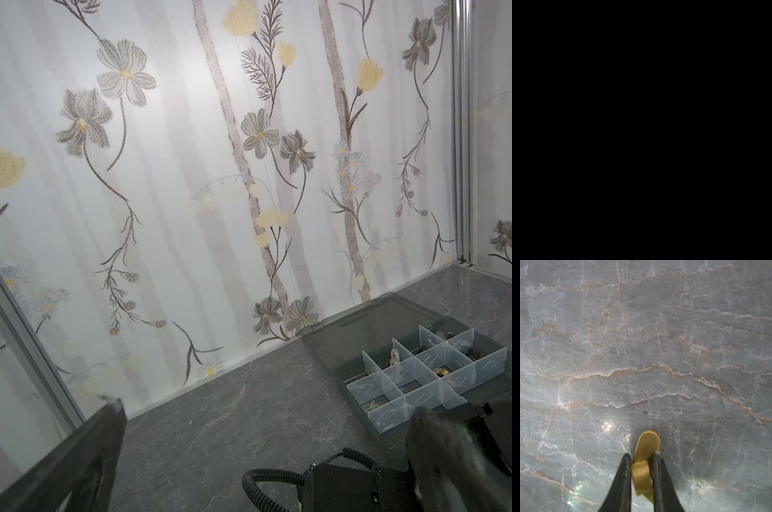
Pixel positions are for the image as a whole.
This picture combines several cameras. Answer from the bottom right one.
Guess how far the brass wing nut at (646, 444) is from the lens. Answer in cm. 9.7 cm
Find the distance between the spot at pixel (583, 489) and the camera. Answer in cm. 11.4 cm
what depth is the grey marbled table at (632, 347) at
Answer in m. 0.094 m
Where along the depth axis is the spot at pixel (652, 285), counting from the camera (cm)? 8.7 cm
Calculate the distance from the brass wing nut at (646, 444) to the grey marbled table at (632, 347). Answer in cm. 6.2 cm
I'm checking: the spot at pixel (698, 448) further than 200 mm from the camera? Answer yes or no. no
